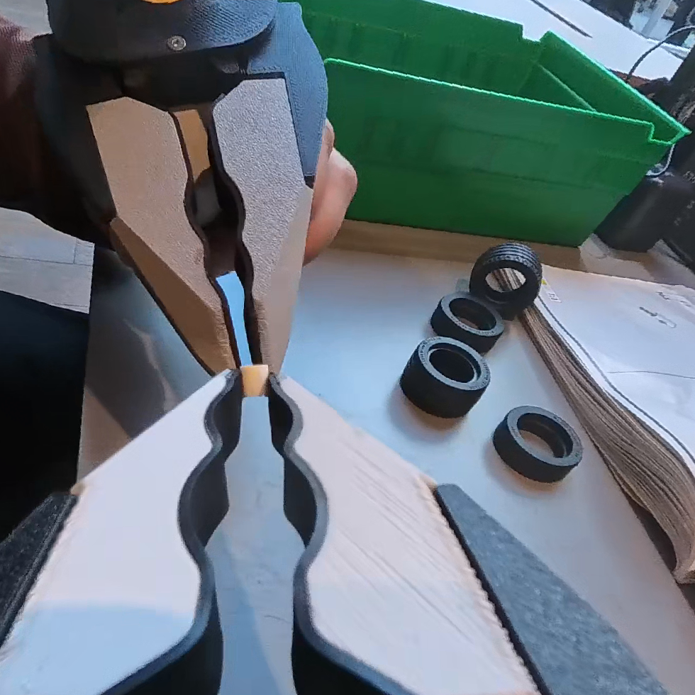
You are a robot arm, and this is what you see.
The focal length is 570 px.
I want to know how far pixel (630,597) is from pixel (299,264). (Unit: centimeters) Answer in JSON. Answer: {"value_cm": 22}
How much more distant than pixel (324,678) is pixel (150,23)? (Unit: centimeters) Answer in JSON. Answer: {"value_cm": 13}
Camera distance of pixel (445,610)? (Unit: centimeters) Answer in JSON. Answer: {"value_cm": 7}
